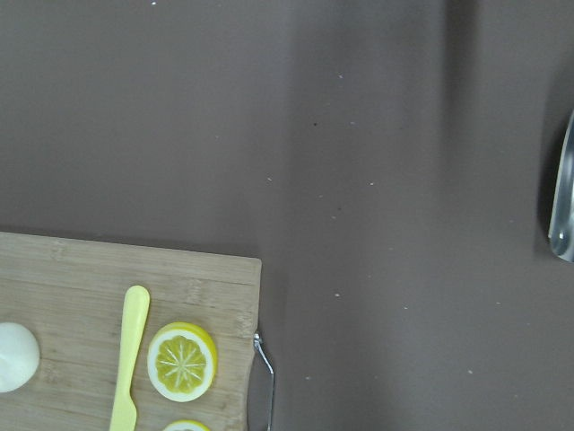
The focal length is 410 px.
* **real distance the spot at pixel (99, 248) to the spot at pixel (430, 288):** 11.3 inches
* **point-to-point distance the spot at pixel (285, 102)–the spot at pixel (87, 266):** 9.0 inches
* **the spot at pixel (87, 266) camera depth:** 14.6 inches
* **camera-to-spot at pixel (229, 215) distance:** 14.4 inches
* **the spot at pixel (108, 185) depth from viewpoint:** 15.2 inches
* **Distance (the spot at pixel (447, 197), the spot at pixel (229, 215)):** 7.2 inches
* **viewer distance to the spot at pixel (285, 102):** 13.9 inches
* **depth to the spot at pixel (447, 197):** 13.0 inches
